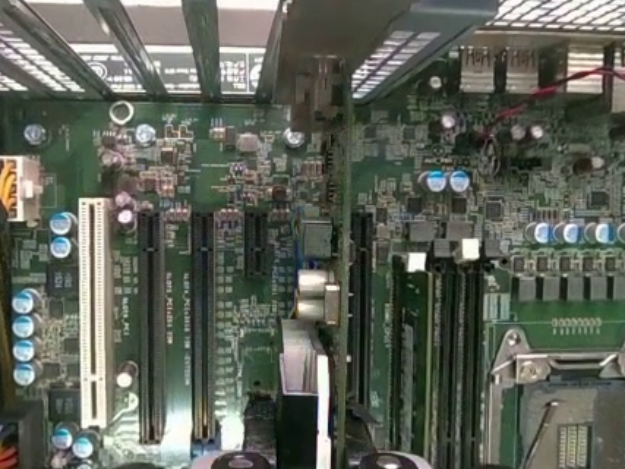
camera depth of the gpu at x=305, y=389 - 12.8 cm
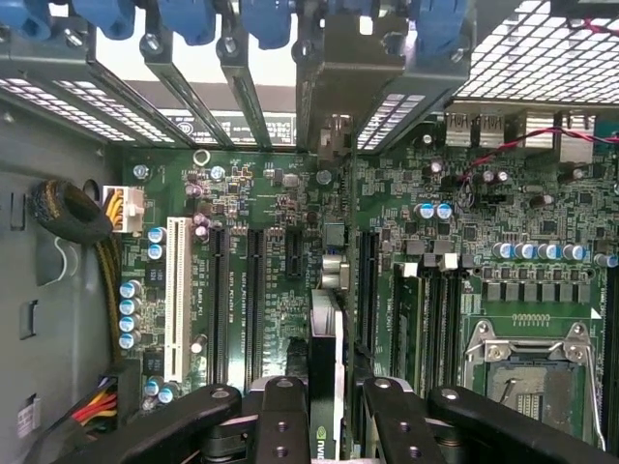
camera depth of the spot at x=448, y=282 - 21.0 cm
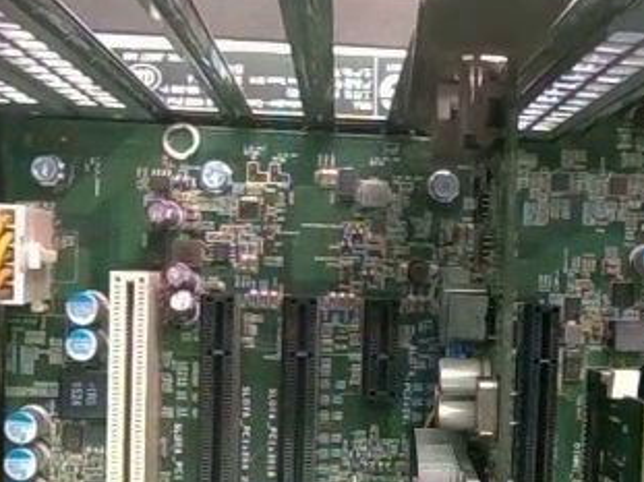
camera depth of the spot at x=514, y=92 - 16.0 cm
